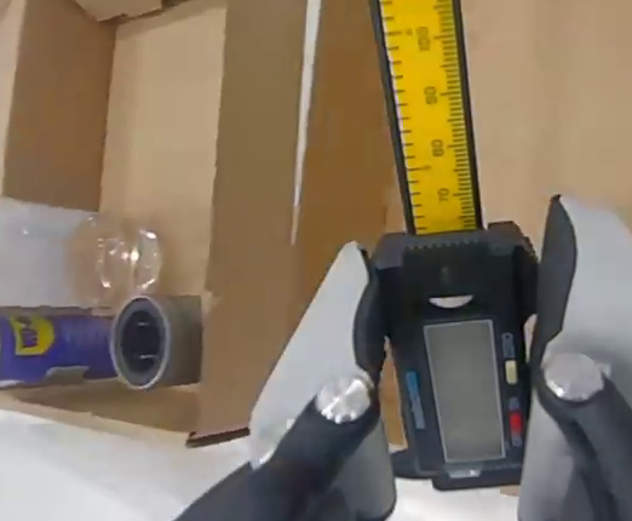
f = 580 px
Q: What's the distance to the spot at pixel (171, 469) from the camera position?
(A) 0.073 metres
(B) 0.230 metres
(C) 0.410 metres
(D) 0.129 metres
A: (C)
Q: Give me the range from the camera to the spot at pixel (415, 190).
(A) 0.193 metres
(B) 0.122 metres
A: (B)
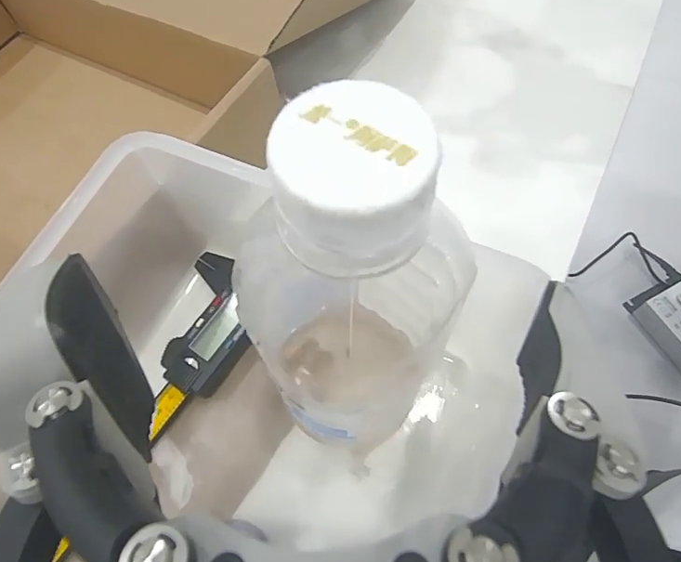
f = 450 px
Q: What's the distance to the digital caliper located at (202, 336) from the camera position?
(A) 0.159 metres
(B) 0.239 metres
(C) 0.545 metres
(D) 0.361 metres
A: (B)
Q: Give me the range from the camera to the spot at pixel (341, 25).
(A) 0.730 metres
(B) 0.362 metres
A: (B)
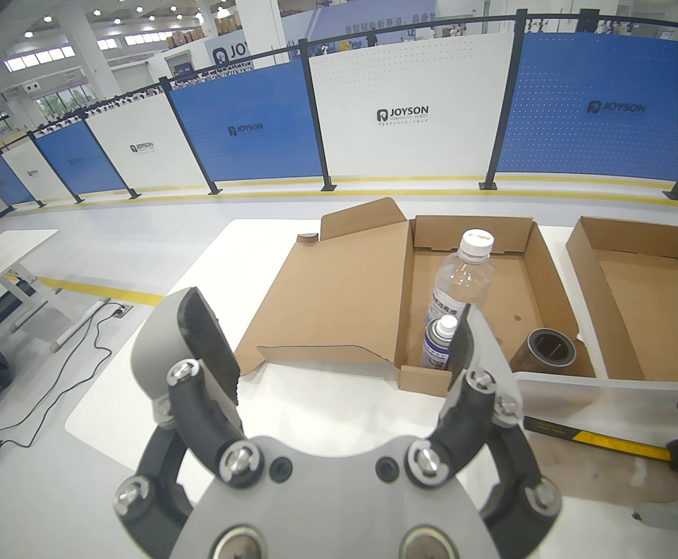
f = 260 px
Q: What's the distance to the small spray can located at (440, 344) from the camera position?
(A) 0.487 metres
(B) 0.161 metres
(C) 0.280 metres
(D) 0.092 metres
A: (C)
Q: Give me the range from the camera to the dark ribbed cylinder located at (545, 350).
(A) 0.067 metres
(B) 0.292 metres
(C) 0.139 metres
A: (B)
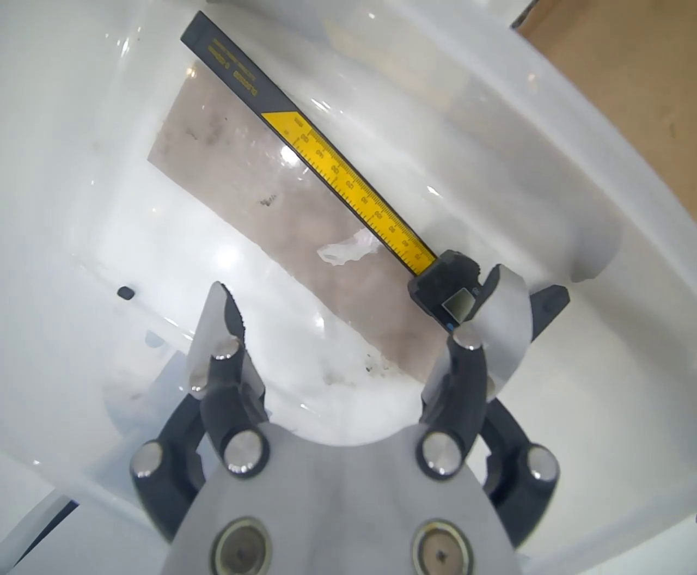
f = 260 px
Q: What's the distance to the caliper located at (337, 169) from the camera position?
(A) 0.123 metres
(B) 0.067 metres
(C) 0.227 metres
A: (A)
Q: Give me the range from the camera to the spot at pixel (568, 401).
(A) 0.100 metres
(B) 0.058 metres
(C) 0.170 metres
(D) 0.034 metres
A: (C)
